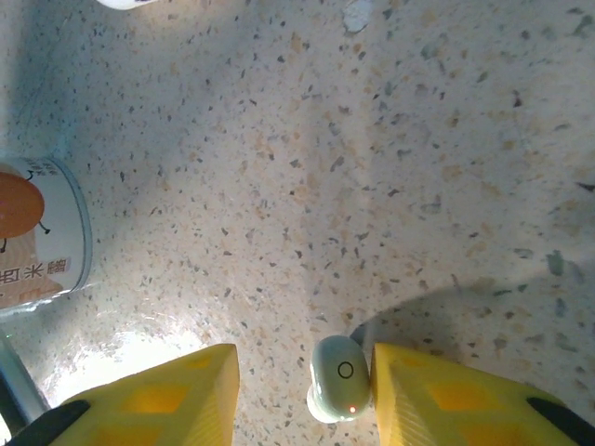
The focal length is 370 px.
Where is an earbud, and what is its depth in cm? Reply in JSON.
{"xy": [337, 397], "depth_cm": 9.3}
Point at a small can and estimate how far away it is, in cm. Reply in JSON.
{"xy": [44, 217], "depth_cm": 16.3}
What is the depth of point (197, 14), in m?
0.119
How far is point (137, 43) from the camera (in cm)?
13.8
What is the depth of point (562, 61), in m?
0.069
